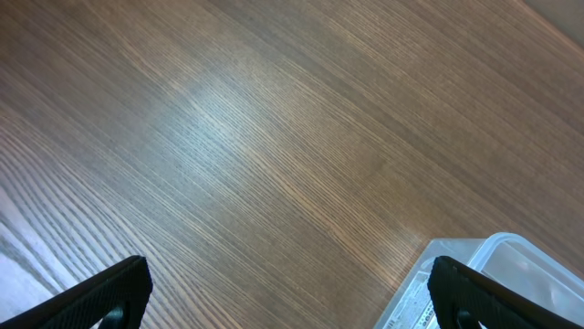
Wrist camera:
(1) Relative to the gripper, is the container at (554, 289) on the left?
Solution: no
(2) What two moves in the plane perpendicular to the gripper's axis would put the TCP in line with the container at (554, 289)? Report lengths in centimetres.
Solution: right by 28.0 cm, down by 18.5 cm
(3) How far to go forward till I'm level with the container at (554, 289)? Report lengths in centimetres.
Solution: about 15.4 cm
